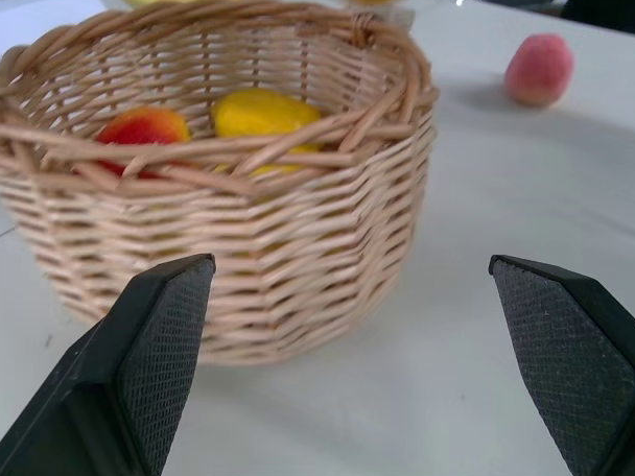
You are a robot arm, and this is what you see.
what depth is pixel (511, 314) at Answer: 9.7 centimeters.
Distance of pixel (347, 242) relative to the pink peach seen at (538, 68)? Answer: 32.8 centimeters.
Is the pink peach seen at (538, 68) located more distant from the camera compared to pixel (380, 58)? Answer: Yep.
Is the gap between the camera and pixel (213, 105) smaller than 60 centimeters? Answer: Yep.
